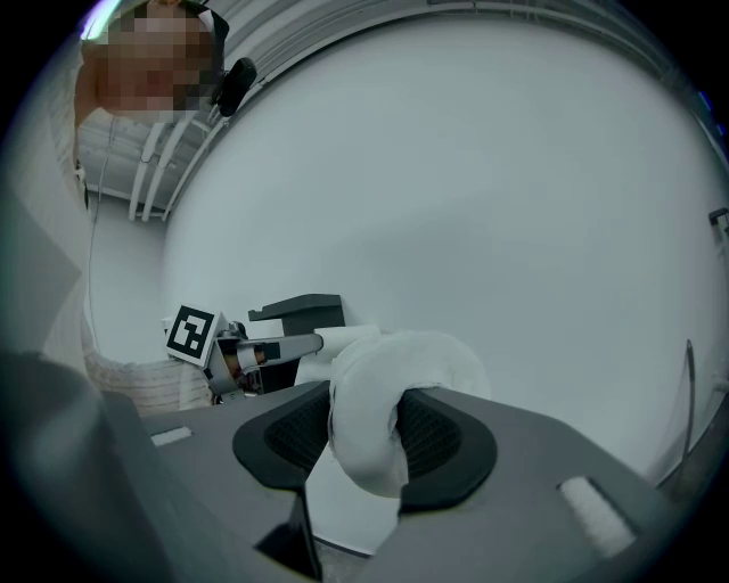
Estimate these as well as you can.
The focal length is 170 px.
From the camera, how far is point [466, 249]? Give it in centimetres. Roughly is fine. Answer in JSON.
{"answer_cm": 25}
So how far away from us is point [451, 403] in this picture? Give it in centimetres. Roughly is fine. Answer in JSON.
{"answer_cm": 7}
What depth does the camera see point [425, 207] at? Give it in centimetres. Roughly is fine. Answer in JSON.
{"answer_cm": 27}
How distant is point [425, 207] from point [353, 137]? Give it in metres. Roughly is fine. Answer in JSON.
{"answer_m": 0.28}
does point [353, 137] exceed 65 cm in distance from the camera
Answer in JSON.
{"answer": false}
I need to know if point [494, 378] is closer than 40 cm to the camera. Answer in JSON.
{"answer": true}
